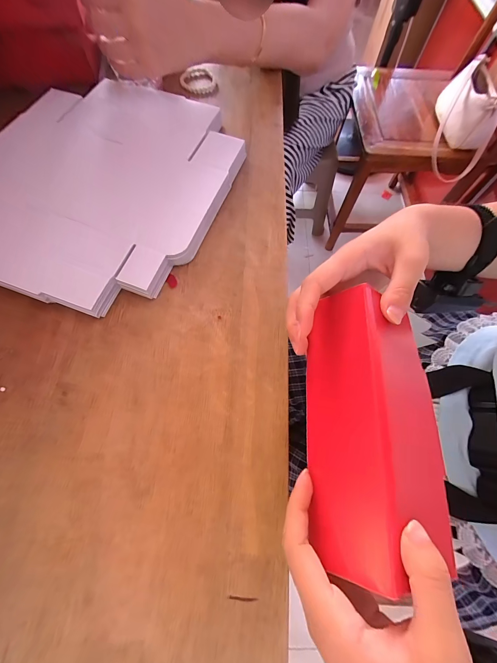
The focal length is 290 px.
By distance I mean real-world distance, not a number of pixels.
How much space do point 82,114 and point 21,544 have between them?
0.43m

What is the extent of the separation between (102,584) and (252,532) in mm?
107

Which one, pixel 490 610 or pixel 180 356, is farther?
pixel 490 610

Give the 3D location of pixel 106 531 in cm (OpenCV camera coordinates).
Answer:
(-10.2, 14.4, 20.7)

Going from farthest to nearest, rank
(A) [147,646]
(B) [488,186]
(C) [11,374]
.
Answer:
(B) [488,186] → (C) [11,374] → (A) [147,646]

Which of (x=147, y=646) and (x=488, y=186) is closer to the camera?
(x=147, y=646)

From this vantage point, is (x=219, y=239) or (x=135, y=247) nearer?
(x=135, y=247)

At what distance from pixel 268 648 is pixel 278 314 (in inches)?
9.40

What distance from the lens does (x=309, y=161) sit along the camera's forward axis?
35.37 inches

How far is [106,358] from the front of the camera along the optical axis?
25.4 centimetres

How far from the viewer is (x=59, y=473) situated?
220 millimetres

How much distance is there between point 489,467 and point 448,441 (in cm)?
4.0

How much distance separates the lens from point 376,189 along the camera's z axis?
54.51 inches

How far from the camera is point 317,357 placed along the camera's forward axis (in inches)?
8.46

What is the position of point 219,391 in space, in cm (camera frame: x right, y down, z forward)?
(-2.5, 5.2, 24.7)

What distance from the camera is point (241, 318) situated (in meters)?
0.28

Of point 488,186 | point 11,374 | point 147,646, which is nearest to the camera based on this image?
point 147,646

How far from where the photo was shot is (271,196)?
0.33 m

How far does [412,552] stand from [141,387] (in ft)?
0.69

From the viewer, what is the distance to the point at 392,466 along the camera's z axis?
181mm

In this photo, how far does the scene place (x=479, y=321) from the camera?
37.7 centimetres

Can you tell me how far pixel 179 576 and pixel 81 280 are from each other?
248 millimetres

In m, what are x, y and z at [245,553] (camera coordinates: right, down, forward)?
(-0.002, 0.158, 0.204)
